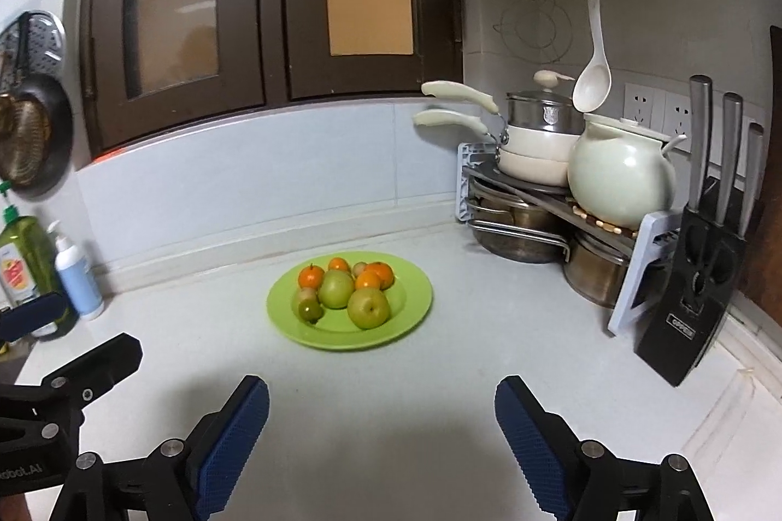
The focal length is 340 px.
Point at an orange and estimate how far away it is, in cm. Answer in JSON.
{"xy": [311, 274], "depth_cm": 45.5}
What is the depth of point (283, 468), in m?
0.254
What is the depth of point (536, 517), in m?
0.200
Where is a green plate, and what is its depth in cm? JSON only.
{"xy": [409, 296], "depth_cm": 44.6}
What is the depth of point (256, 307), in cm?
45.7
